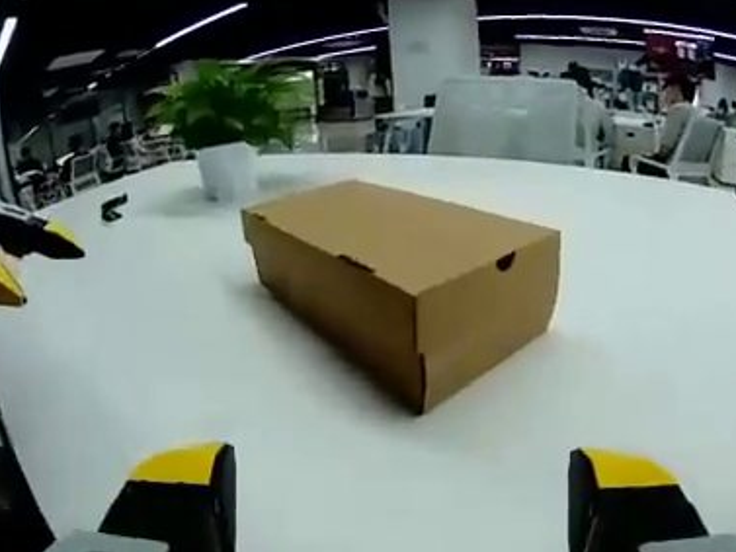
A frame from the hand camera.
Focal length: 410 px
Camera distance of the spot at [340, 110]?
228.0 inches
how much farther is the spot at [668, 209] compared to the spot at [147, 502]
21.4 inches
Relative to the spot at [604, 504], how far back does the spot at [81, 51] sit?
154.5 inches
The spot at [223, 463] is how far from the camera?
3.8 inches
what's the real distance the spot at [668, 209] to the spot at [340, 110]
227.2 inches
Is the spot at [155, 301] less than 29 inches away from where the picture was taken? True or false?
true
